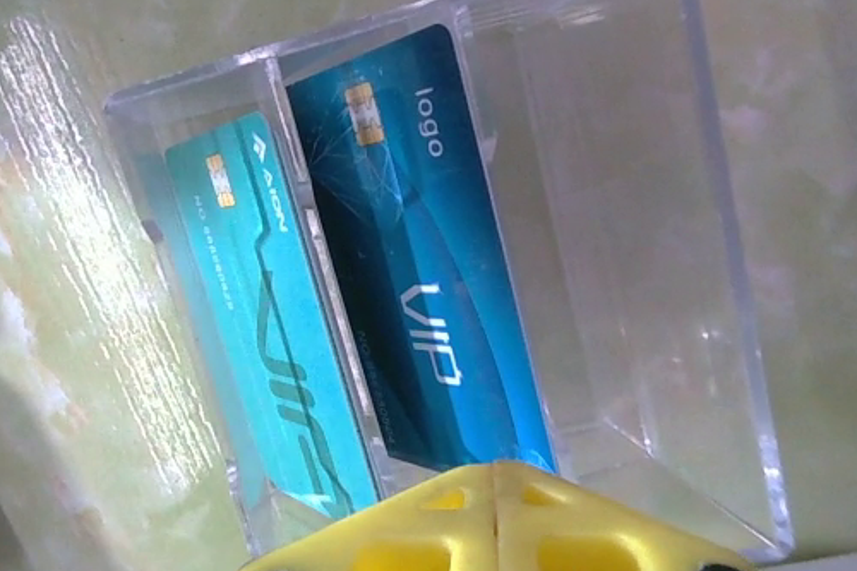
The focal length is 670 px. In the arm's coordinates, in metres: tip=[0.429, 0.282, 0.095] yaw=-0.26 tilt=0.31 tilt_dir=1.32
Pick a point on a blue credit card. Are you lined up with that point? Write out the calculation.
Blue credit card: pixel (383, 120)
Going straight down, the gripper lands at: (493, 417)
Gap right in the picture ≈ -0.018 m
Gap up in the picture ≈ 0.053 m
Picture right, in the arm's axes = (cos(yaw), sin(yaw)) = (cos(-0.26), sin(-0.26)) = (0.966, -0.257)
Picture up, in the arm's axes = (-sin(yaw), cos(yaw)) = (0.257, 0.966)
Move = gap right * picture right + gap up * picture up = -0.018 * (0.966, -0.257) + 0.053 * (0.257, 0.966) = (-0.004, 0.056) m
Target = tip + move = (0.429, 0.282) + (-0.004, 0.056) = (0.425, 0.338) m
Length of the move = sqrt((-0.004)^2 + 0.056^2) = 0.056 m
Lined up (within 0.02 m)? 0.056 >= 0.02, so no
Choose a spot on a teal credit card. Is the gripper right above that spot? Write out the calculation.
Teal credit card: pixel (245, 237)
Going straight down, the gripper lands at: (493, 417)
Gap right in the picture ≈ -0.050 m
Gap up in the picture ≈ 0.031 m
Picture right, in the arm's axes = (cos(yaw), sin(yaw)) = (cos(-0.26), sin(-0.26)) = (0.966, -0.257)
Picture up, in the arm's axes = (-sin(yaw), cos(yaw)) = (0.257, 0.966)
Move = gap right * picture right + gap up * picture up = -0.050 * (0.966, -0.257) + 0.031 * (0.257, 0.966) = (-0.040, 0.043) m
Target = tip + move = (0.429, 0.282) + (-0.040, 0.043) = (0.389, 0.325) m
Length of the move = sqrt((-0.040)^2 + 0.043^2) = 0.059 m
Lined up (within 0.02 m)? 0.059 >= 0.02, so no
